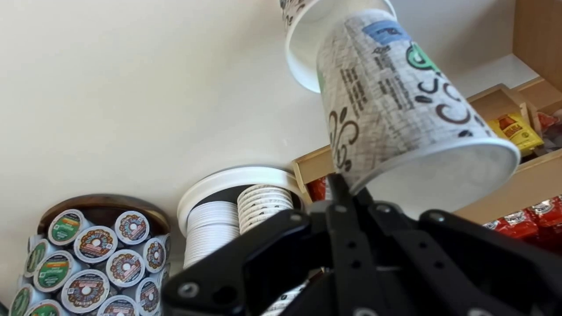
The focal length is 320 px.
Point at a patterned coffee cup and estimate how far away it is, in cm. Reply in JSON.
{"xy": [386, 96], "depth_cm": 15.3}
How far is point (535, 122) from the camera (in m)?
0.46
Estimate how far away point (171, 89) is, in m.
0.38
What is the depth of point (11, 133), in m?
0.38
